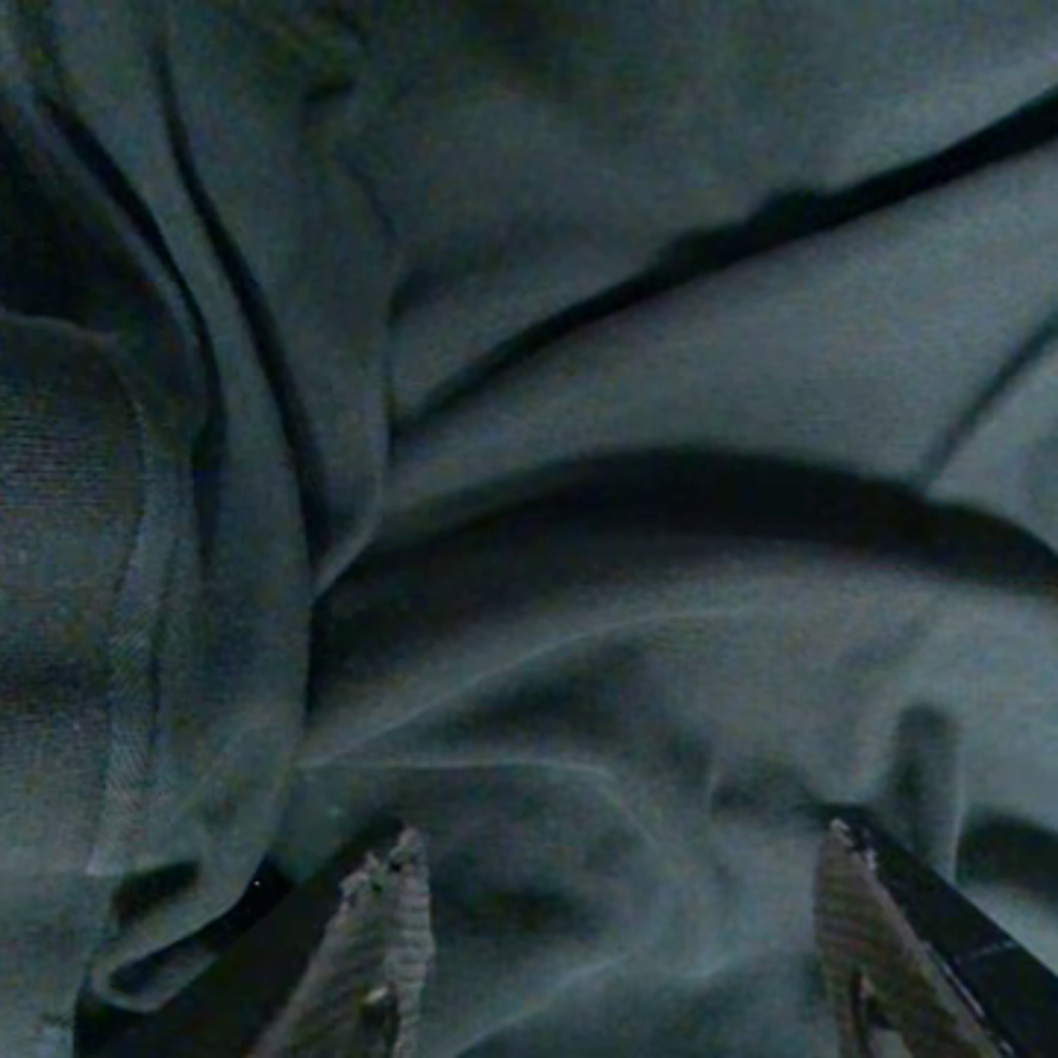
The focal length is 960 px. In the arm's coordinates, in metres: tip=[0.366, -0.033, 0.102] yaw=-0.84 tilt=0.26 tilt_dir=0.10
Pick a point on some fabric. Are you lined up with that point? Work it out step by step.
Fabric: at (847, 401)
Spot straight below the gripper: (538, 571)
Offset right in the image ≈ 0.066 m
Offset up in the image ≈ 0.033 m
Image right, in the arm's axes = (cos(yaw), sin(yaw)) = (cos(-0.84), sin(-0.84)) = (0.667, -0.745)
Image up, in the arm's axes = (-sin(yaw), cos(yaw)) = (0.745, 0.667)
Move = offset right * image right + offset up * image up = 0.066 * (0.667, -0.745) + 0.033 * (0.745, 0.667) = (0.069, -0.027) m
New position = tip + move = (0.366, -0.033) + (0.069, -0.027) = (0.435, -0.060) m
Length of the move = sqrt(0.069^2 + (-0.027)^2) = 0.074 m
Lined up (within 0.02 m)? 0.074 >= 0.02, so no
